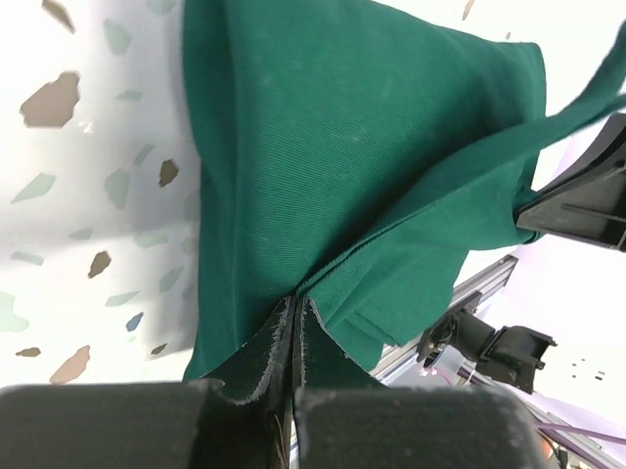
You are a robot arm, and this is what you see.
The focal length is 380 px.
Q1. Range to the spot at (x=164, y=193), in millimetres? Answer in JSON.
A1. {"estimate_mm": 168}

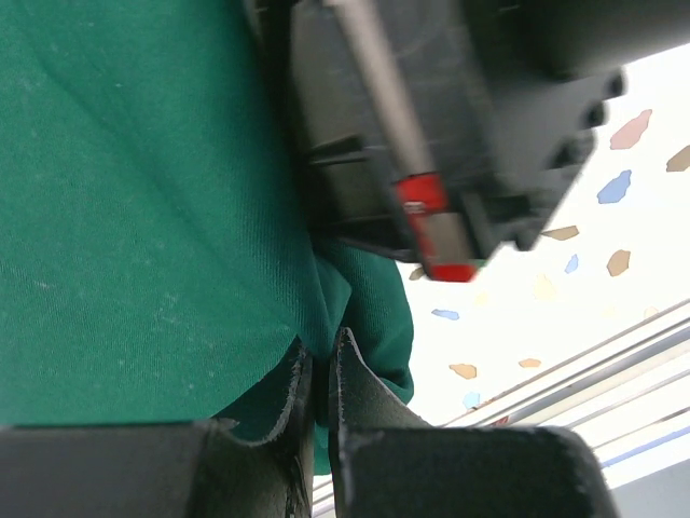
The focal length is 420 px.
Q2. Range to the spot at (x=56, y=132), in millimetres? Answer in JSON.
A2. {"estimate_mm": 132}

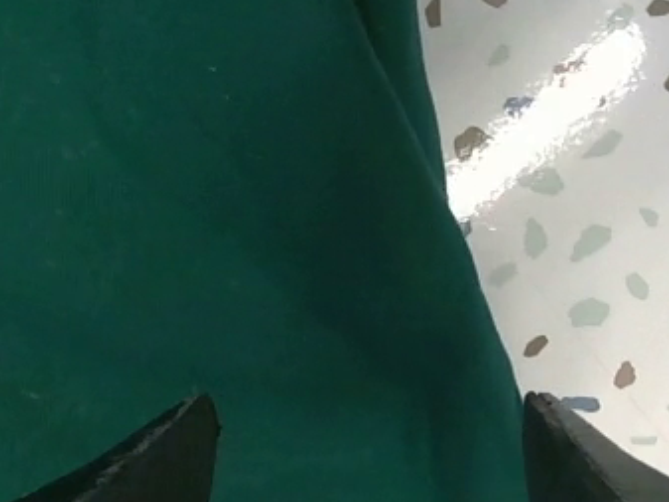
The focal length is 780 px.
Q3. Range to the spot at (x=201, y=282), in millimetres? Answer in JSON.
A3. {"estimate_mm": 221}

